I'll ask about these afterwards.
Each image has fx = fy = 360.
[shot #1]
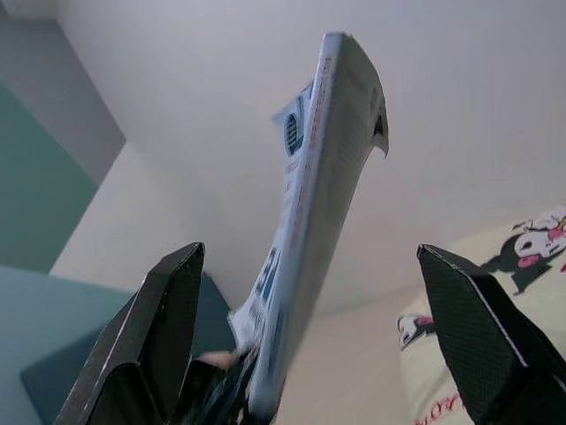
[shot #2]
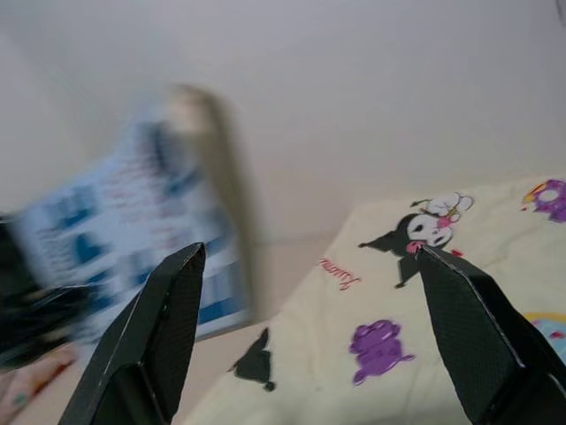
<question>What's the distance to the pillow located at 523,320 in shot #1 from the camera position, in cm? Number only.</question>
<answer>7.4</answer>
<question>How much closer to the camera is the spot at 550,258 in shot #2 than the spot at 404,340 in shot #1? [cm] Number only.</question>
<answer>8.1</answer>
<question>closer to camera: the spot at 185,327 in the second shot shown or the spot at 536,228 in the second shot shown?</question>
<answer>spot at 185,327 in the second shot shown</answer>
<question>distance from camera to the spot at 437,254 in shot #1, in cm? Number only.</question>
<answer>10.1</answer>
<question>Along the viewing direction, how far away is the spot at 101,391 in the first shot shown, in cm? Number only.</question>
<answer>6.0</answer>
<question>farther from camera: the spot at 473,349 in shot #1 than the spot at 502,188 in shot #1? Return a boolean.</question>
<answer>False</answer>
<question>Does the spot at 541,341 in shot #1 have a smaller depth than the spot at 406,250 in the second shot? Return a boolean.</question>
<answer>True</answer>
